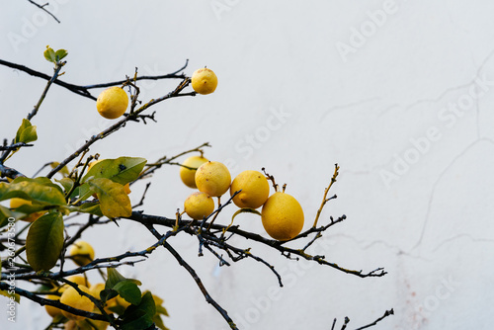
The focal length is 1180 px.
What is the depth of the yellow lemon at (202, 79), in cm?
175.5
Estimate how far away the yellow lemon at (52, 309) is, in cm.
198.5
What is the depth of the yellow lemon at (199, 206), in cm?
172.3
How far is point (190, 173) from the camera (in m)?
1.901
